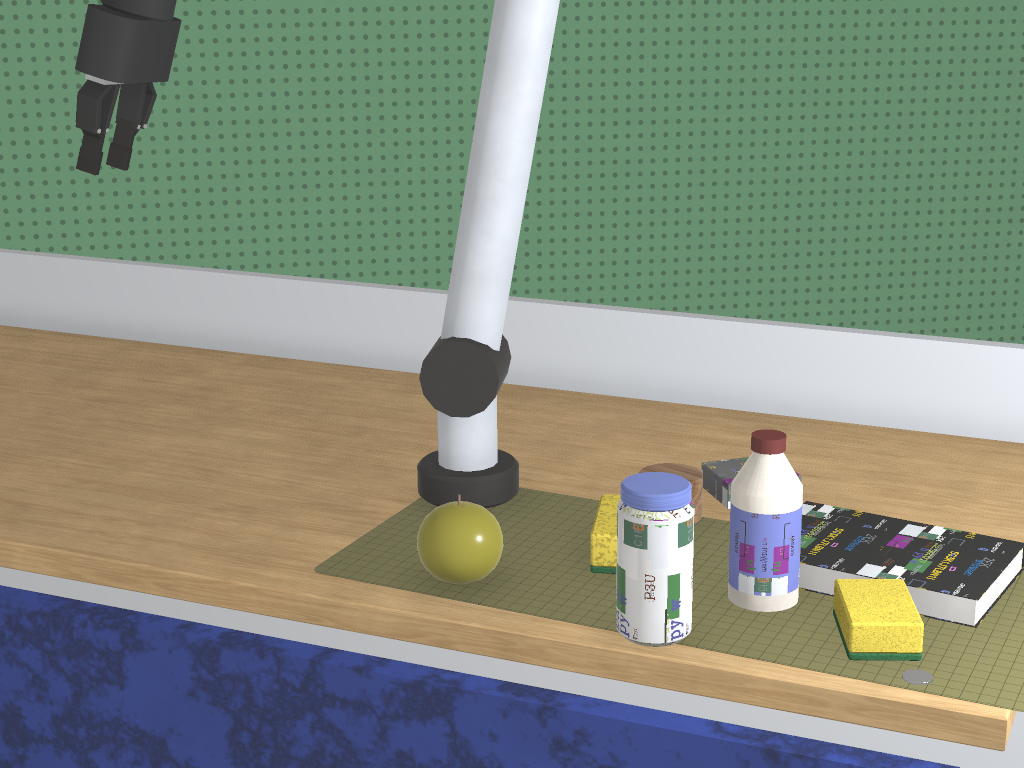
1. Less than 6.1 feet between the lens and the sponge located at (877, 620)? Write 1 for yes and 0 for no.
1
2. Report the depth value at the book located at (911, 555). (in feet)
4.9 feet
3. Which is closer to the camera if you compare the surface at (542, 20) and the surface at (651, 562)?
The surface at (651, 562)
